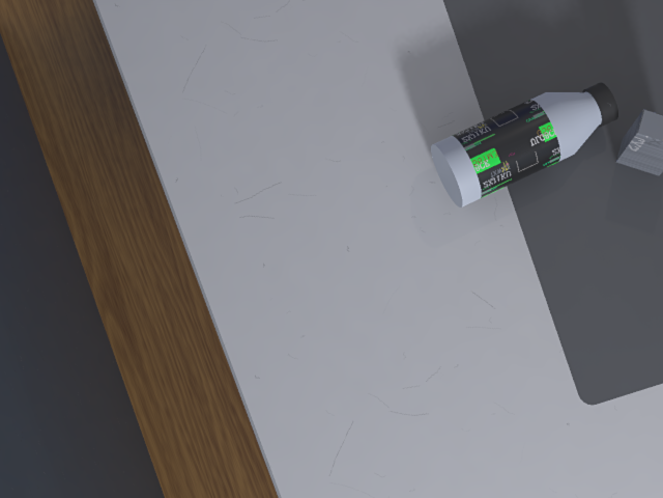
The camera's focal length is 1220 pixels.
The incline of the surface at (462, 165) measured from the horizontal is 8°.
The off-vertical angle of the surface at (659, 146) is 1°.
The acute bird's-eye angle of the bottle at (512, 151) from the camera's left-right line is 26°.
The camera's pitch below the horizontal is 76°.
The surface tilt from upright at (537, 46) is 90°.
